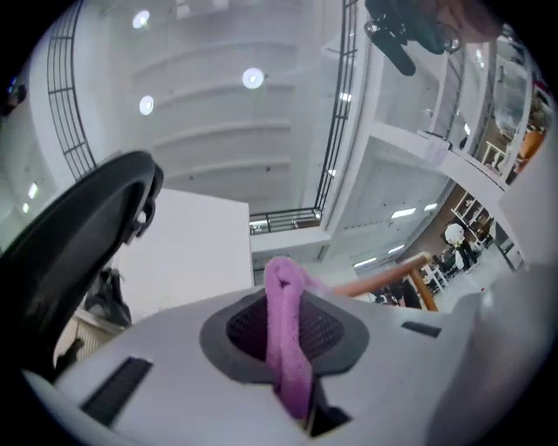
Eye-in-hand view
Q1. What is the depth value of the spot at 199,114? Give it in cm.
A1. ~314.2 cm.

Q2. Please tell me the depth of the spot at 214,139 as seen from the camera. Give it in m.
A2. ~3.840 m.

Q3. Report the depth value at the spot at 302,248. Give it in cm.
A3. ~294.0 cm.

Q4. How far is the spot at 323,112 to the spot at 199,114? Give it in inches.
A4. ~154.6 in.

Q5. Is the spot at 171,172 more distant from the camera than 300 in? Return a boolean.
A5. False

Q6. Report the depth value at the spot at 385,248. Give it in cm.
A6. ~502.1 cm.

